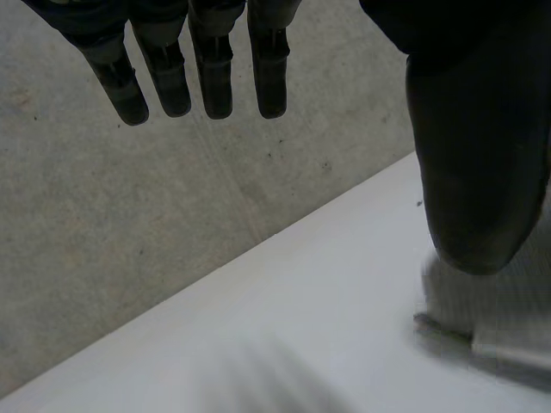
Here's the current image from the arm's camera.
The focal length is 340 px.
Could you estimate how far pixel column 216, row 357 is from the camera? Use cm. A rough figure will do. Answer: approximately 39 centimetres
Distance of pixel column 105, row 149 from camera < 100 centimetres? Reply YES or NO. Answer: YES
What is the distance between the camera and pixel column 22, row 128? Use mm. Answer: approximately 535 millimetres
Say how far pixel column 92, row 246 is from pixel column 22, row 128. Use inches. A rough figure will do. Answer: approximately 9 inches
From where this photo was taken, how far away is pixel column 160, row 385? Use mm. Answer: approximately 383 millimetres
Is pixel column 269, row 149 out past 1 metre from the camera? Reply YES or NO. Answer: NO
